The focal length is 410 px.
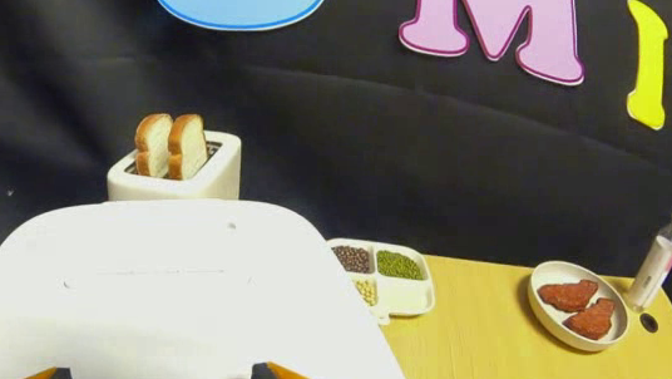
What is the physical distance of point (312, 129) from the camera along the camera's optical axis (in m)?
0.63

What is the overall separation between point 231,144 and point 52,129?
0.36 metres

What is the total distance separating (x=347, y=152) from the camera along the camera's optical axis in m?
0.65

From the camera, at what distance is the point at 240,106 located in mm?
604

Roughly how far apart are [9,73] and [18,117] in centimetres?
9.9

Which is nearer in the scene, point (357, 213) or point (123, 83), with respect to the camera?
point (123, 83)

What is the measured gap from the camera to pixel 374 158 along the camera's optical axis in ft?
2.15

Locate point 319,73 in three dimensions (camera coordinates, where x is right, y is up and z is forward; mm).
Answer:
(-14, 197, 595)

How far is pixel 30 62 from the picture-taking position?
513 mm

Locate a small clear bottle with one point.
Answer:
(656,260)

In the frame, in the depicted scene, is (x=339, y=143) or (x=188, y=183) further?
(x=339, y=143)

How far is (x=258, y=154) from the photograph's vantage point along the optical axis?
2.096ft

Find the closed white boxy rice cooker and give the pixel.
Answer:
(163, 306)

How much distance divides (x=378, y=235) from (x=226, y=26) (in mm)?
459

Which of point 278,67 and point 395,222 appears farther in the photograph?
point 395,222

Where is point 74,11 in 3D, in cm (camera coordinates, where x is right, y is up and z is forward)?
(-38.5, 34.9, 49.7)

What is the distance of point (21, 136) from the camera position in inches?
22.14

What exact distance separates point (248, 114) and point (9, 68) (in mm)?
447

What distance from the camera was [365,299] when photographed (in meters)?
0.49
